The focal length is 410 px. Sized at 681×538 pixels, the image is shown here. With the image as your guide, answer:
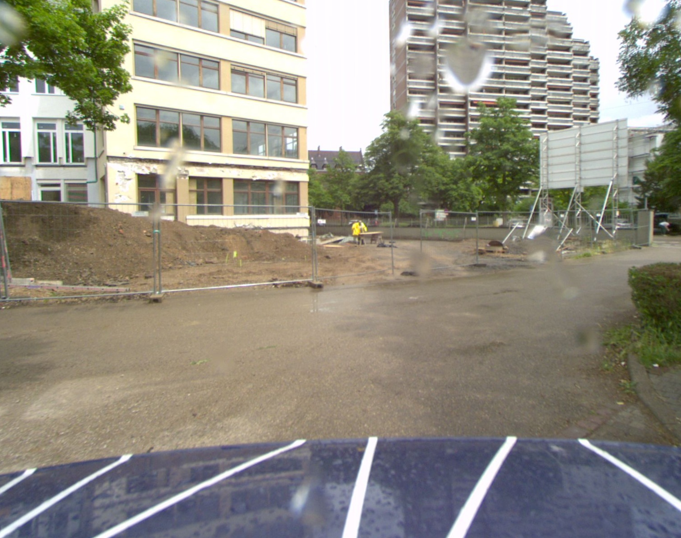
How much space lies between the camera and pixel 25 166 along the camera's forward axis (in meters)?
29.2

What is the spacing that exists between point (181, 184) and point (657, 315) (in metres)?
26.7

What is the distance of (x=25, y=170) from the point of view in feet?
96.1

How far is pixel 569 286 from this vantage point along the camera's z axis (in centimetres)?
1073

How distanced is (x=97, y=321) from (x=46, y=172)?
91.0 feet

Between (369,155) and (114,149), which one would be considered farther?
(369,155)

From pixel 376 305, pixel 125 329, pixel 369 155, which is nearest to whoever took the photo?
pixel 125 329

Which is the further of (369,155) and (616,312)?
(369,155)

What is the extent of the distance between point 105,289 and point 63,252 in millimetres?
2448

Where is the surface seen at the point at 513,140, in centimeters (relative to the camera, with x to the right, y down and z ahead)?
(1331, -973, 2946)

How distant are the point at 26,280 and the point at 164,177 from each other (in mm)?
16718

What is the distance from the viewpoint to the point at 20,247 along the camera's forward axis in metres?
12.0

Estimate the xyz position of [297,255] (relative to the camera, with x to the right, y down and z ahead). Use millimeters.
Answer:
(-1854, -653, 18997)

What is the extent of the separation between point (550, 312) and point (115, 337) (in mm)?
7532

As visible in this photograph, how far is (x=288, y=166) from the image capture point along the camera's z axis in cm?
3051

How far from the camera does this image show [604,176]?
2129 centimetres

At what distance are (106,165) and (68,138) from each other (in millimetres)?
7506

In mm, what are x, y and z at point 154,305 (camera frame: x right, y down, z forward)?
(-3612, 697, 8539)

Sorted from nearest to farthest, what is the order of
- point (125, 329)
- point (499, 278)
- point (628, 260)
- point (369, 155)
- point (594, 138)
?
1. point (125, 329)
2. point (499, 278)
3. point (628, 260)
4. point (594, 138)
5. point (369, 155)

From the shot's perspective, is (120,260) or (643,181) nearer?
(120,260)

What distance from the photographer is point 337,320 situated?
7.42 metres

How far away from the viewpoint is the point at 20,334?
6998 mm

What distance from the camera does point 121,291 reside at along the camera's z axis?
35.1 feet
